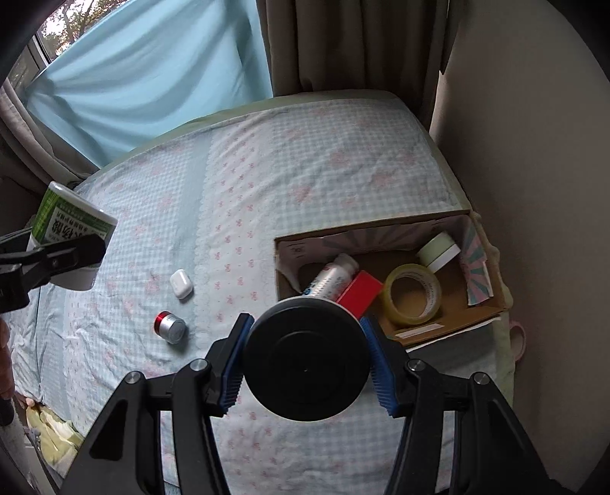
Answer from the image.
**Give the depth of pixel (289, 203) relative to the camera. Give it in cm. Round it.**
46cm

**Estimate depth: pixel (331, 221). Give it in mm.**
433mm

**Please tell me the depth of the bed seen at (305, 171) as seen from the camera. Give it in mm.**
480mm

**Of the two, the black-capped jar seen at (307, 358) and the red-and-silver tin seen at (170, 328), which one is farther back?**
the red-and-silver tin

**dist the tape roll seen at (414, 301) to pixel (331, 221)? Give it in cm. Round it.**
21cm

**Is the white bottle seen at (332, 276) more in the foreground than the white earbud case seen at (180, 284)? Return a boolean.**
true

